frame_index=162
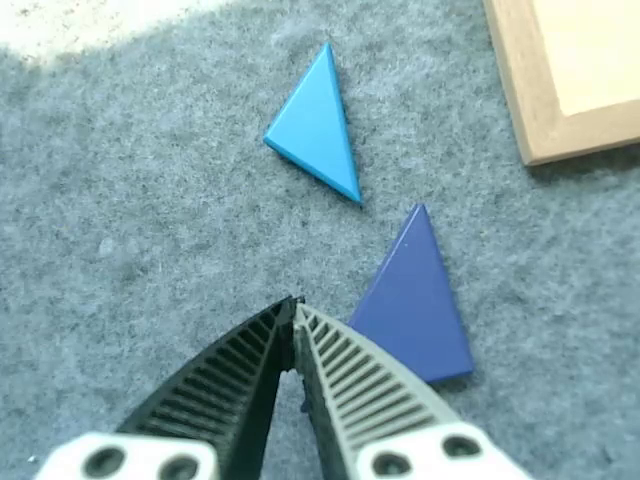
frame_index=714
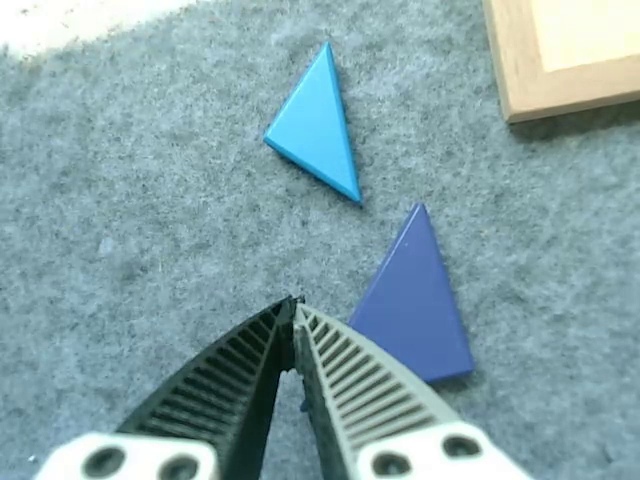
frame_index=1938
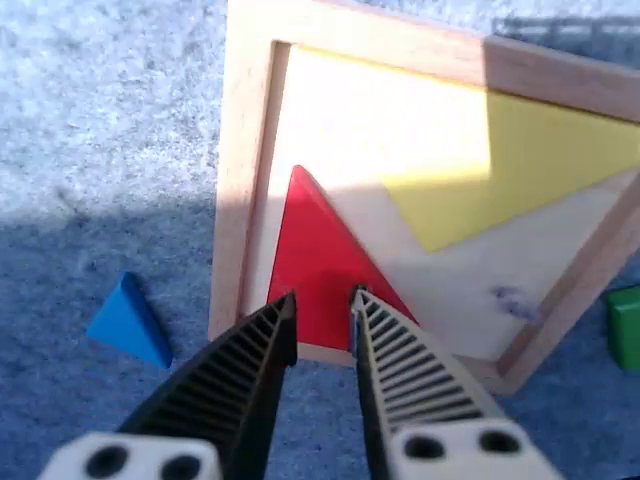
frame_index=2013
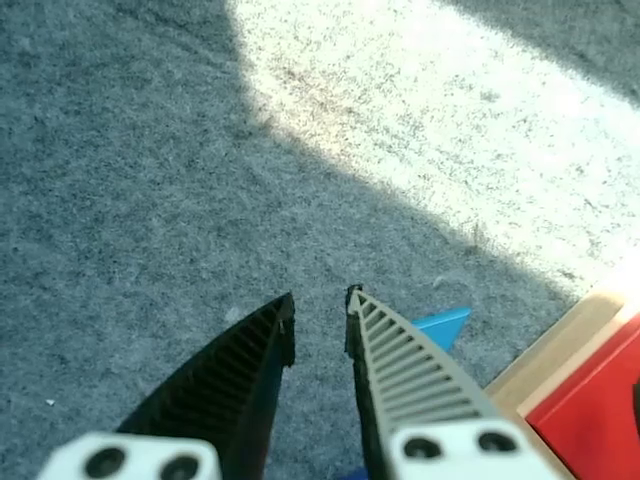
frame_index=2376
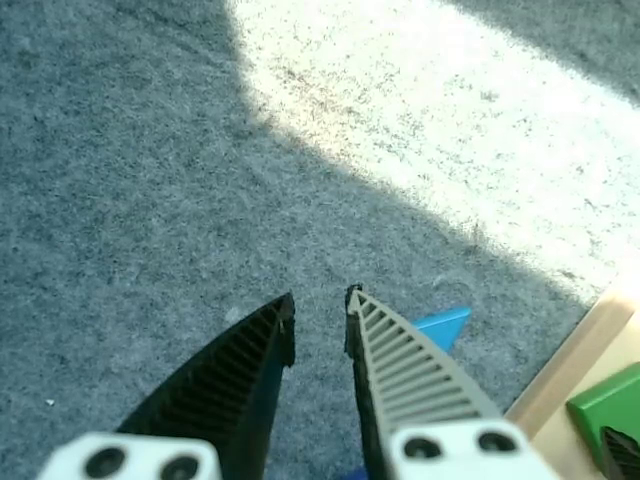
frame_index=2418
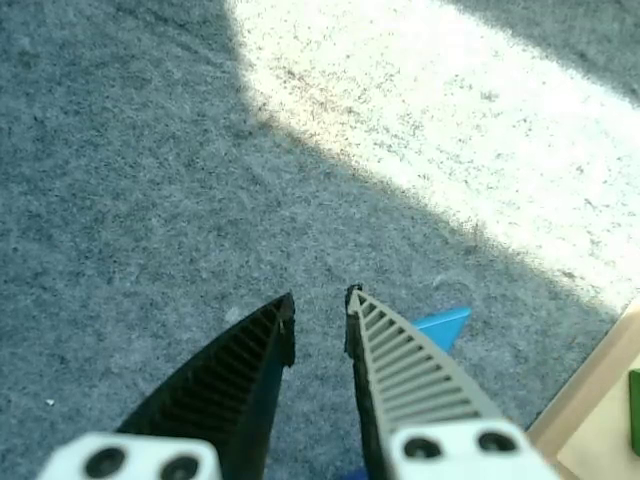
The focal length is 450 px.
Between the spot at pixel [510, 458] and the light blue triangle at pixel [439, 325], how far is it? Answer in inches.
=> ~4.2 inches
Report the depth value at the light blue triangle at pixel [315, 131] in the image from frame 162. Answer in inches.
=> ~5.0 inches
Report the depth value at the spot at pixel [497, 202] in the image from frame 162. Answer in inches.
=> ~5.0 inches
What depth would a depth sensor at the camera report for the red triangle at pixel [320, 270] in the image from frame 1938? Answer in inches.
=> ~5.8 inches
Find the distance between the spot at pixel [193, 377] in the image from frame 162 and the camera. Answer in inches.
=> ~3.6 inches
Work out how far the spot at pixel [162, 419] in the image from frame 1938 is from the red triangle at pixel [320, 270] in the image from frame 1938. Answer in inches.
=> ~2.9 inches
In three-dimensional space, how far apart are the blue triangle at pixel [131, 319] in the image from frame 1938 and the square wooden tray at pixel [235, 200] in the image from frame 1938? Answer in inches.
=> ~2.7 inches
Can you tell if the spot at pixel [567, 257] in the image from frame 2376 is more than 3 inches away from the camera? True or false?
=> True
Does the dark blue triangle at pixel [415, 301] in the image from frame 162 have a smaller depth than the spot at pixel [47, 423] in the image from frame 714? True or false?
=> True
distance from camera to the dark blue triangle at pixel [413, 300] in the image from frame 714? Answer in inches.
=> ~4.7 inches
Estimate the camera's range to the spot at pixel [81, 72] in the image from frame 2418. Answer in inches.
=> ~6.7 inches
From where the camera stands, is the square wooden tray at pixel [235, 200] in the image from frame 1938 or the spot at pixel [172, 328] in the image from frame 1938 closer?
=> The square wooden tray at pixel [235, 200] in the image from frame 1938
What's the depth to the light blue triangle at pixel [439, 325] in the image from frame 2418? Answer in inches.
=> ~6.8 inches
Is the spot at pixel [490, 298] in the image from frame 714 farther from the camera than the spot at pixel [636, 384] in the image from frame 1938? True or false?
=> False
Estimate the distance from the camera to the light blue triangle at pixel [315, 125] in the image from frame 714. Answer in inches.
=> ~5.0 inches
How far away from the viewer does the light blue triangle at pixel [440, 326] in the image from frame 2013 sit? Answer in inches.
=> ~6.8 inches
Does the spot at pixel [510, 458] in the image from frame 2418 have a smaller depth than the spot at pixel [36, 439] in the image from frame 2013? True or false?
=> True
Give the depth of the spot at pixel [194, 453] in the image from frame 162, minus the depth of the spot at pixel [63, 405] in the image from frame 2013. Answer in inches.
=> -4.0 inches
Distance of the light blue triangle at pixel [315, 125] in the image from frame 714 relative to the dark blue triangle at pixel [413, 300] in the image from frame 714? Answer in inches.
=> ~2.2 inches
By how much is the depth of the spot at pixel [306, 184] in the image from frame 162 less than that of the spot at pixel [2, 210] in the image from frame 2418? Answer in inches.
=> 1.2 inches
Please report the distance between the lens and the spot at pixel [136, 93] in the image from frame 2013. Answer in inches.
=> ~6.8 inches
